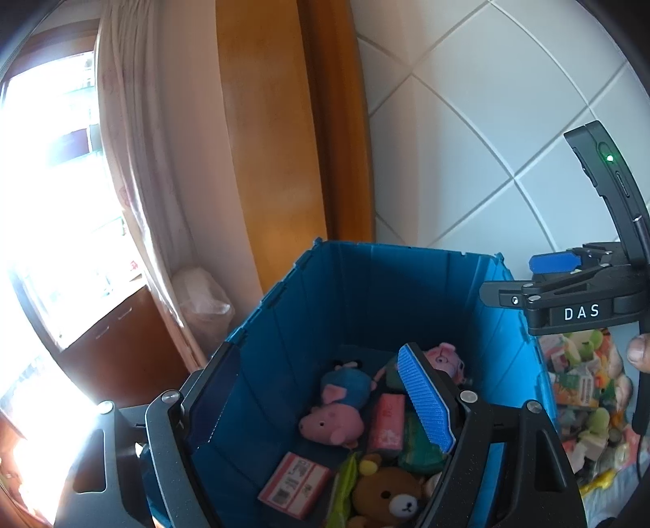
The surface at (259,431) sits 33 centimeters from the camera.
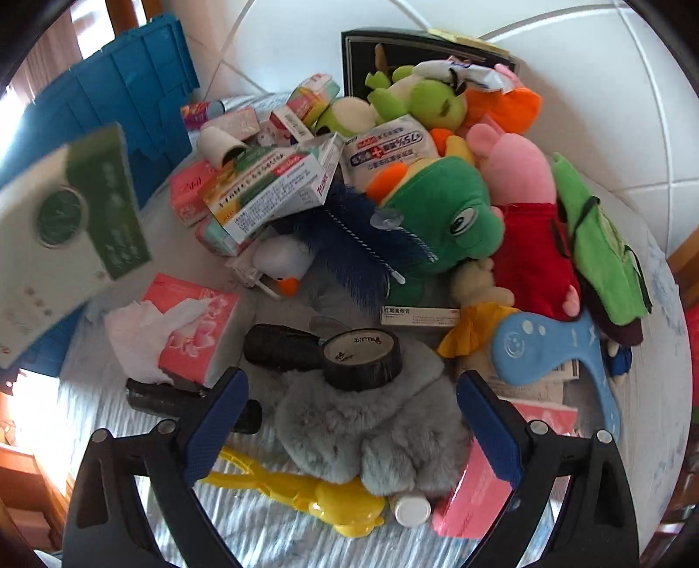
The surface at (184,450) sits 6 centimeters from the camera.
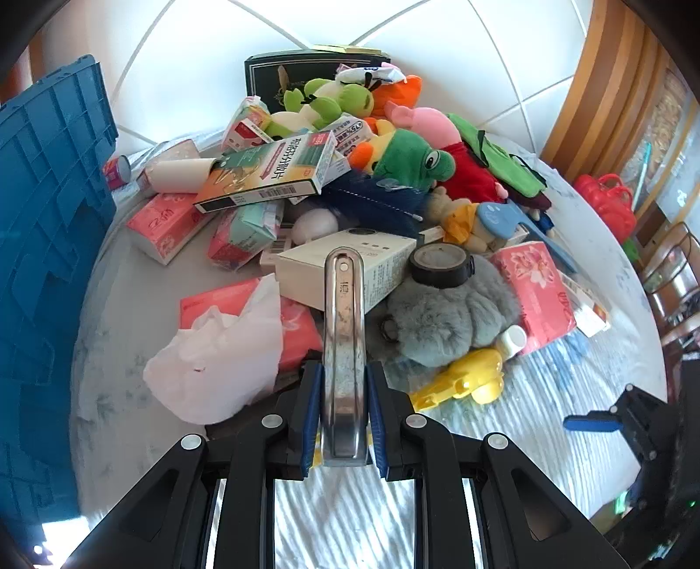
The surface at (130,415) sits 19 centimeters from the camera.
